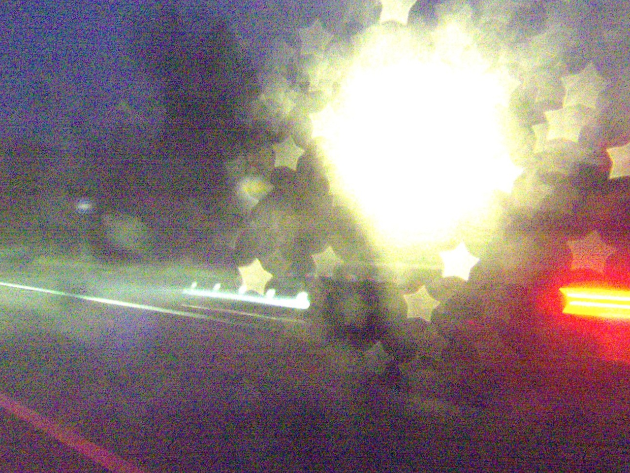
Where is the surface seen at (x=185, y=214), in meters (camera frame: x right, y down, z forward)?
(-10.07, -1.66, 37.67)

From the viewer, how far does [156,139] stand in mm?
40316

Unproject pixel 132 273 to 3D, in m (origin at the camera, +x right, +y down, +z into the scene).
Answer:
(-6.64, 1.31, 17.48)

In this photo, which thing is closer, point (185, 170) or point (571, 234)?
point (571, 234)

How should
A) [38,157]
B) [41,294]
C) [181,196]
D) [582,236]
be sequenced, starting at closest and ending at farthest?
[582,236] < [41,294] < [181,196] < [38,157]

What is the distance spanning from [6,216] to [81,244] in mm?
10187

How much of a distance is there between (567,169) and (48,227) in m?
59.0

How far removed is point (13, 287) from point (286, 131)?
39.8 metres

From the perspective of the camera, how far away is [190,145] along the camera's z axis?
135ft

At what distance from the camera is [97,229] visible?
34.9 m

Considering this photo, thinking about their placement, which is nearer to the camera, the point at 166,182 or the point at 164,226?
the point at 164,226

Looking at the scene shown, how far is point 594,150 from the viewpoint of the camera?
6939 cm

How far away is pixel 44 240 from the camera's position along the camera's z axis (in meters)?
36.3

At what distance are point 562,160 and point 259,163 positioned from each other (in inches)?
1536

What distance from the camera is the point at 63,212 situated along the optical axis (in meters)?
40.4

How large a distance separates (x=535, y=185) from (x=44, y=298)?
58297 mm

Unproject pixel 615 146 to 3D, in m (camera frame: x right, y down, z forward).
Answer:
(40.33, -11.83, 68.02)

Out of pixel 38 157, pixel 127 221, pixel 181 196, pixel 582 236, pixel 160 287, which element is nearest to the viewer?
pixel 582 236

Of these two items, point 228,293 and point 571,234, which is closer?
point 571,234

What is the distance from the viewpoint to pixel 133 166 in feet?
142

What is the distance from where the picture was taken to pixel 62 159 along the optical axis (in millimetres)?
50658

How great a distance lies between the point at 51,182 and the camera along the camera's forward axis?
42965 mm

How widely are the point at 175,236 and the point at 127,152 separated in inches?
573
